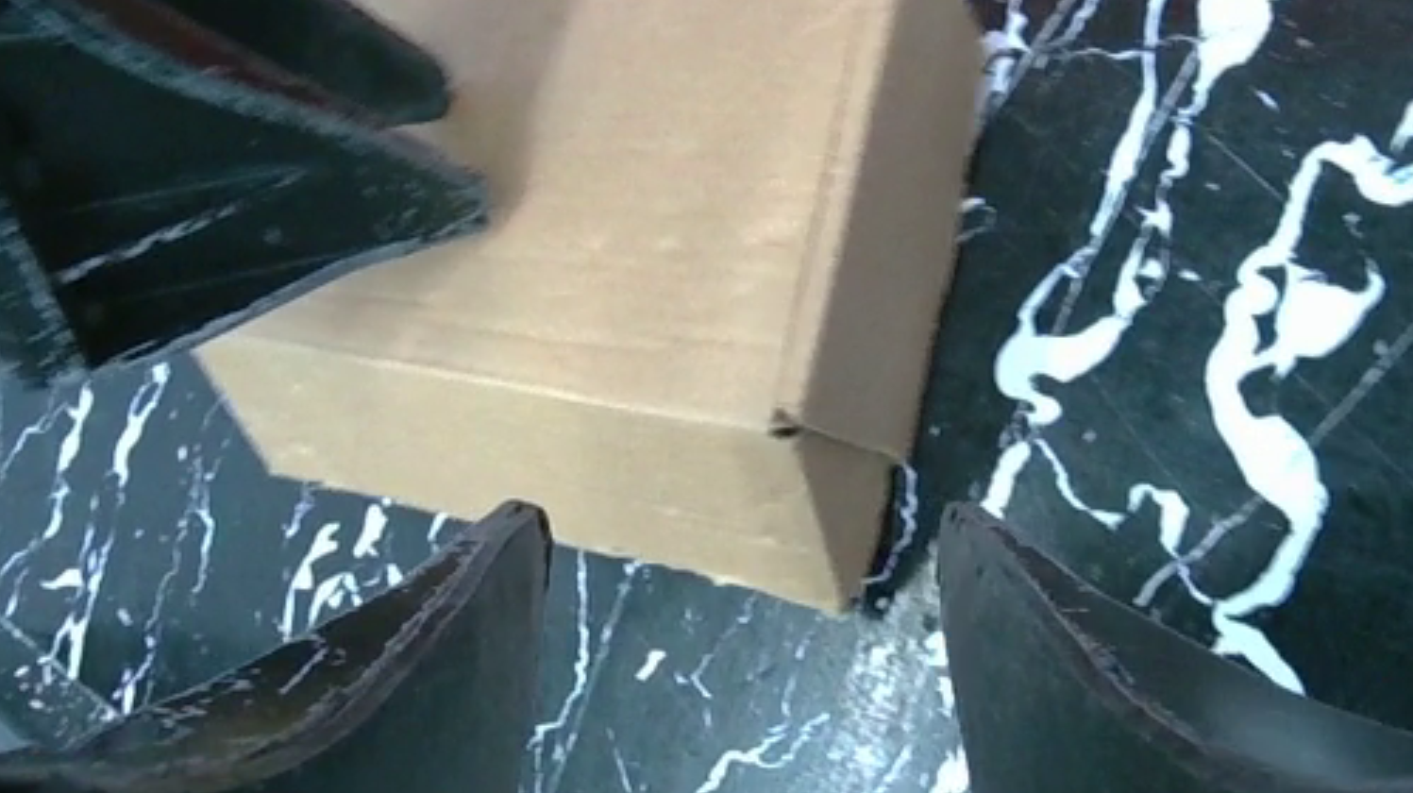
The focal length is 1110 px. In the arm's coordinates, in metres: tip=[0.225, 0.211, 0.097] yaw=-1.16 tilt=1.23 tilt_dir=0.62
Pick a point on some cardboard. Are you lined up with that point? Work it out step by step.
Cardboard: at (675, 352)
Going straight down, the gripper lands at: (966, 600)
Offset right in the image ≈ -0.031 m
Offset up in the image ≈ 0.041 m
Image right, in the arm's axes = (cos(yaw), sin(yaw)) = (cos(-1.16), sin(-1.16)) = (0.399, -0.917)
Image up, in the arm's axes = (-sin(yaw), cos(yaw)) = (0.917, 0.399)
Move = offset right · image right + offset up · image up = -0.031 · (0.399, -0.917) + 0.041 · (0.917, 0.399) = (0.025, 0.045) m
Goal = tip + move = (0.225, 0.211) + (0.025, 0.045) = (0.250, 0.256) m
Length of the move = √(0.025² + 0.045²) = 0.051 m
Lined up (within 0.02 m)? 0.051 ≥ 0.02, so no
